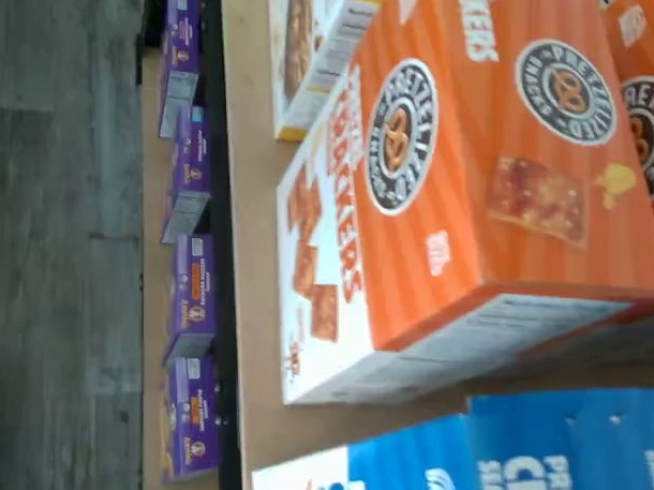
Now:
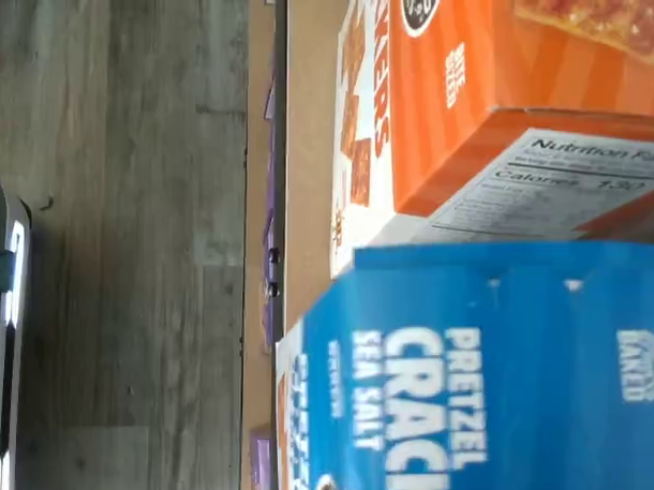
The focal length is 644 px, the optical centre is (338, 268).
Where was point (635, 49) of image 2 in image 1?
[570, 237]
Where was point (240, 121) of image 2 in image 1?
[134, 246]
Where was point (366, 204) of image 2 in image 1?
[333, 339]
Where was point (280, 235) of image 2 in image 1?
[229, 366]
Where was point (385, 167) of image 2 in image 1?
[358, 311]
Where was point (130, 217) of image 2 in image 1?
[15, 348]
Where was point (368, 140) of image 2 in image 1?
[333, 286]
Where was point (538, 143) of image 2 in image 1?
[505, 302]
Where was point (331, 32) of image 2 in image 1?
[270, 186]
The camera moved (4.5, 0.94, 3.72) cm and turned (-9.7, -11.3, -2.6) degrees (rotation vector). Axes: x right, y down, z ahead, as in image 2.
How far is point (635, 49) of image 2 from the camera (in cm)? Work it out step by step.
Same point in image 1: (570, 237)
Lens distortion: small
Without the rotation = (570, 237) rotated by (9.7, 11.3, 2.6) degrees = (738, 132)
Disparity in x = 738 - 635 = 103 px
Pixels from centre = 738 - 338 = 400 px
Depth = (focal length * move right - pixels from centre * move ahead) / disparity = (644 * 4.5 - 400 * 3.72) / 103 = (2898 - 1488) / 103 = 1410 / 103 = 13.7 cm
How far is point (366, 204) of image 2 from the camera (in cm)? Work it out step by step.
Same point in image 1: (333, 339)
Lens distortion: small
Without the rotation = (333, 339) rotated by (9.7, 11.3, 2.6) degrees = (461, 232)
Disparity in x = 461 - 366 = 95 px
Pixels from centre = 461 - 338 = 123 px
Depth = (focal length * move right - pixels from centre * move ahead) / disparity = (644 * 4.5 - 123 * 3.72) / 95 = (2898 - 457.56) / 95 = 2440.44 / 95 = 25.7 cm
